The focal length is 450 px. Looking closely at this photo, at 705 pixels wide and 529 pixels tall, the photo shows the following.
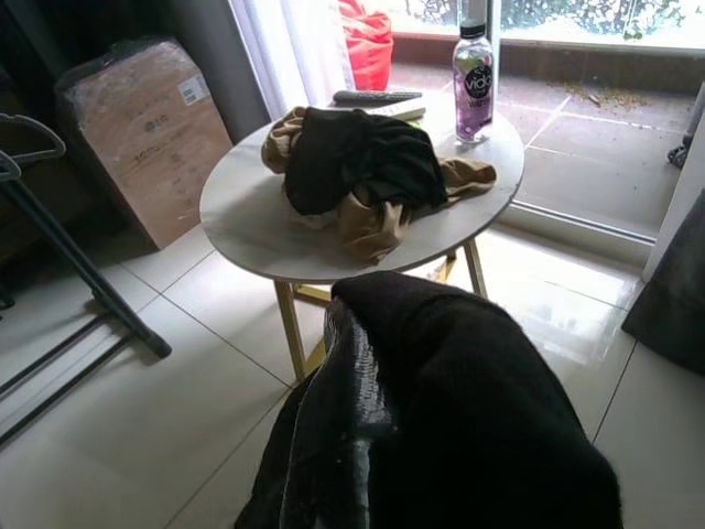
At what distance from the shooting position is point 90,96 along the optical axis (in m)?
1.150

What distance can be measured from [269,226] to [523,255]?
2.331ft

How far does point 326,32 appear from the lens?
1250mm

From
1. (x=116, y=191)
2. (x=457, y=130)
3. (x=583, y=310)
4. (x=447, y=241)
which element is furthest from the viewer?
(x=116, y=191)

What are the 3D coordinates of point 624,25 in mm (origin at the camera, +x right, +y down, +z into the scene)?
(629, -550, 1042)

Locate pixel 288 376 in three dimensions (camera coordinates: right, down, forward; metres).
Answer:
(-0.147, 0.256, 1.023)

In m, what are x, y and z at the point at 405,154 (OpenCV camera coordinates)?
(0.072, -0.148, 0.618)

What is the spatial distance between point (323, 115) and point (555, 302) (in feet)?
2.281

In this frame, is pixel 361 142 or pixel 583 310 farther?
pixel 583 310

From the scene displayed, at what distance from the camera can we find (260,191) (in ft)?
2.542

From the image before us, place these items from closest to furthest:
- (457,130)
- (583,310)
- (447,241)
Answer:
1. (447,241)
2. (457,130)
3. (583,310)

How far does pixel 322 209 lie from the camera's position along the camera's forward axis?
629 mm

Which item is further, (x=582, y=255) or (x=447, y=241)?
(x=582, y=255)

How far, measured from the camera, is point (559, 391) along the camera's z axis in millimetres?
79

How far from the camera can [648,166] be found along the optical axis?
1241mm

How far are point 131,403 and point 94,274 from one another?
31.7 centimetres

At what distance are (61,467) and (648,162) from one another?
5.363 feet

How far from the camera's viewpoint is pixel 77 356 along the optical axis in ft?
3.962

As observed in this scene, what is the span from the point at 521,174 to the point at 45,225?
2.846ft

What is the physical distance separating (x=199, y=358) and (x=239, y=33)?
94.4 cm

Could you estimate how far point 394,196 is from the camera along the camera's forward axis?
60.5 cm

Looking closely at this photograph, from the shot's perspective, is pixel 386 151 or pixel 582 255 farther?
pixel 582 255

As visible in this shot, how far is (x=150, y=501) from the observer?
0.882 metres
